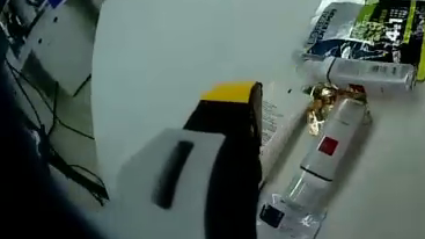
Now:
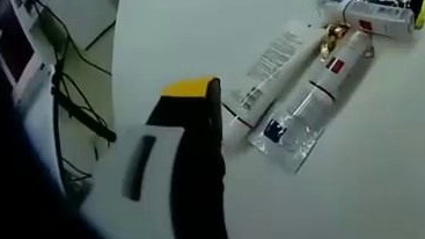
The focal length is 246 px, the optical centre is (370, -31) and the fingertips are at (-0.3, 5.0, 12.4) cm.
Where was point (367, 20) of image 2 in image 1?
[358, 83]
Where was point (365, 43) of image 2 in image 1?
[359, 112]
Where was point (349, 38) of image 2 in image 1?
[338, 109]
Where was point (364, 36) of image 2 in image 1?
[356, 104]
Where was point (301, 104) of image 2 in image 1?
[295, 189]
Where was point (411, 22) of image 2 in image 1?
[412, 79]
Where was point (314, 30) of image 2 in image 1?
[296, 97]
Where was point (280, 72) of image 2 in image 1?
[264, 152]
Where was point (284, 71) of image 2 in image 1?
[268, 151]
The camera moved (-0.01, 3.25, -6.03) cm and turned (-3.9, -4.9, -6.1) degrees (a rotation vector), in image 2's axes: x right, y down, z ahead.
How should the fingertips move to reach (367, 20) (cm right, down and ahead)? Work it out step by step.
In image 1: (358, 83)
Lens distortion: too large to triangulate
Depth ≈ 28.2 cm
Right of the camera = (x − centre x) × depth ÷ focal length = (367 − 370) × 28.2 ÷ 246 = -0.3 cm
Down from the camera = (y − centre y) × depth ÷ focal length = (20 − (-31)) × 28.2 ÷ 246 = 5.8 cm
Offset = (right, down, depth) − fingertips = (-0.3, 5.8, 28.2) − (-0.3, 5.0, 12.4) = (0.0, 0.8, 15.8) cm
Would closing now pinch that exact spot? no
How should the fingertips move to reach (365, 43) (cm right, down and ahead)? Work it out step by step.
In image 1: (359, 112)
Lens distortion: too large to triangulate
Depth ≈ 26.0 cm
Right of the camera ≈ -0.6 cm
Down from the camera ≈ 8.0 cm
Offset = (right, down, depth) − fingertips = (-0.6, 8.0, 26.0) − (-0.3, 5.0, 12.4) = (-0.3, 3.0, 13.6) cm
Would closing now pinch that exact spot? no
